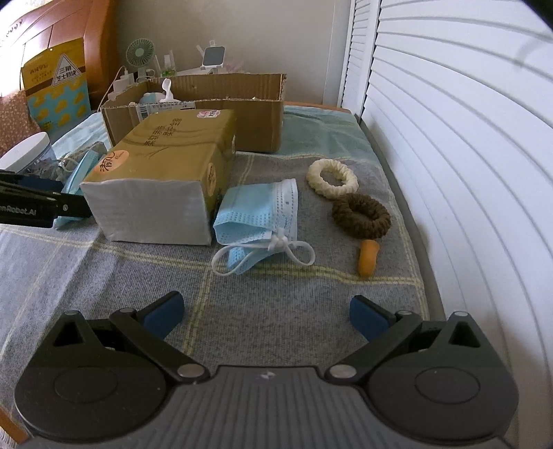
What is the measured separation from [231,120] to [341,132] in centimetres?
17.8

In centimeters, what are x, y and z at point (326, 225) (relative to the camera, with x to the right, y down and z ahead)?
(4.5, -0.9, 19.6)

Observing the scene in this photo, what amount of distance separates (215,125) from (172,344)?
0.549ft

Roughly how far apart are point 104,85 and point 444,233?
1048mm

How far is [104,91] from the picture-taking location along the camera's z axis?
68.9 cm

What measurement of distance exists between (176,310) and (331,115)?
381 millimetres

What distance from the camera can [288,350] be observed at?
13.1 centimetres

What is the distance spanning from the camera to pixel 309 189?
0.22 meters

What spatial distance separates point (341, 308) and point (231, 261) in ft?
0.24

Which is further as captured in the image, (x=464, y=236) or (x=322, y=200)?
(x=322, y=200)

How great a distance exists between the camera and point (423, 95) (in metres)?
0.20

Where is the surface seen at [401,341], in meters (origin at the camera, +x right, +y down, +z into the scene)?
(0.041, 0.032, 0.067)

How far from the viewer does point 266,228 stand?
147mm

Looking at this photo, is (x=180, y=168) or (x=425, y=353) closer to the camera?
(x=425, y=353)

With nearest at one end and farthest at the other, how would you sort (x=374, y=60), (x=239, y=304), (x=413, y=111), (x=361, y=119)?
(x=239, y=304)
(x=413, y=111)
(x=374, y=60)
(x=361, y=119)

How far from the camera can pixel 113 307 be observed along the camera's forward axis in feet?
0.47

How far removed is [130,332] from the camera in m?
0.07

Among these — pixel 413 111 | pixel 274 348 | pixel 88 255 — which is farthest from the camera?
pixel 413 111

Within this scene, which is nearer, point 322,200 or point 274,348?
point 274,348

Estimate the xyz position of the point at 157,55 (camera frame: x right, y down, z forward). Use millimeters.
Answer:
(-437, -726, 768)

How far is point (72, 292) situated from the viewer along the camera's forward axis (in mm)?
148

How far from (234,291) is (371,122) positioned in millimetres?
363

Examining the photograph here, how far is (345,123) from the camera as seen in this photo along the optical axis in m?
0.37
